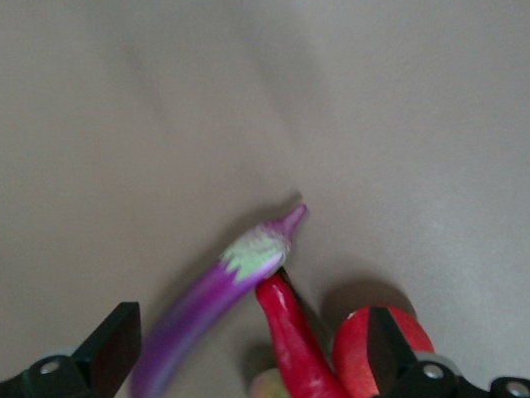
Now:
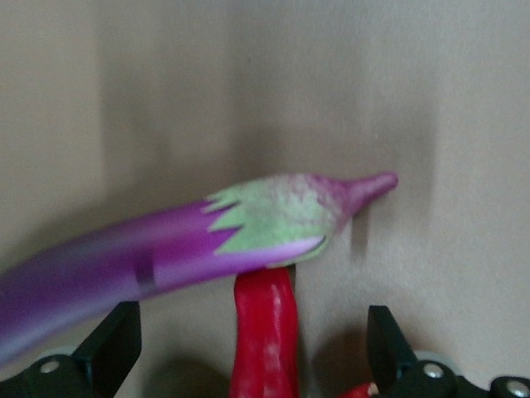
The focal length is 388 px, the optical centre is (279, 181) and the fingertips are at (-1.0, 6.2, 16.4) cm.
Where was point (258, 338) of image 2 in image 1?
[278, 318]
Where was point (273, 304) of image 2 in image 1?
[278, 296]
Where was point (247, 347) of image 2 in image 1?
[275, 326]
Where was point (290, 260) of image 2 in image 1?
[273, 269]
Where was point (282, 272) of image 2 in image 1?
[274, 277]
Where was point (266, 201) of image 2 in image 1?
[245, 248]
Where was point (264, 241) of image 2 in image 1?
[253, 267]
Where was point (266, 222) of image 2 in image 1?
[250, 258]
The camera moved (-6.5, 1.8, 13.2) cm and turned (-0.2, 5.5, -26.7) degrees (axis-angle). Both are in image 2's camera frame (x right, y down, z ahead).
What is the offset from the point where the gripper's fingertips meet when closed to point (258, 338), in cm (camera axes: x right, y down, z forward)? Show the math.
Same point in image 1: (278, 318)
Lens distortion: small
Corrected for the turn = (278, 318) rotated by (0.2, -5.5, 26.7) degrees = (180, 294)
Disparity in x = 180 − 258 = -78 px
Pixels from centre = 180 − 279 = -99 px
Depth = (focal length × move right − pixels from centre × move ahead) ÷ disparity = (388 × (-6.5) − (-99) × 13.2) ÷ (-78) = (-2522 − (-1306.8)) ÷ (-78) = -1215.2 ÷ (-78) = 15.6 cm
Right of the camera = (x − centre x) × depth ÷ focal length = (258 − 279) × 15.6 ÷ 388 = -0.8 cm
Down from the camera = (y − centre y) × depth ÷ focal length = (338 − 181) × 15.6 ÷ 388 = 6.3 cm
From the fingertips = (right, down, depth) − fingertips = (-0.8, 6.3, 15.6) − (-1.0, 6.2, 16.4) = (0.2, 0.1, -0.8) cm
Between the fingers? yes
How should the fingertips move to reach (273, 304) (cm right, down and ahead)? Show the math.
Same point in image 1: (278, 296)
Lens distortion: small
Corrected for the turn = (278, 296) rotated by (0.2, -5.5, 26.7) degrees = (190, 274)
Disparity in x = 190 − 273 = -83 px
Pixels from centre = 190 − 279 = -89 px
Depth = (focal length × move right − pixels from centre × move ahead) ÷ disparity = (388 × (-6.5) − (-89) × 13.2) ÷ (-83) = (-2522 − (-1174.8)) ÷ (-83) = -1347.2 ÷ (-83) = 16.2 cm
Right of the camera = (x − centre x) × depth ÷ focal length = (273 − 279) × 16.2 ÷ 388 = -0.3 cm
Down from the camera = (y − centre y) × depth ÷ focal length = (304 − 181) × 16.2 ÷ 388 = 5.1 cm
From the fingertips = (right, down, depth) − fingertips = (-0.3, 5.1, 16.2) − (-1.0, 6.2, 16.4) = (0.7, -1.1, -0.2) cm
Between the fingers? maybe
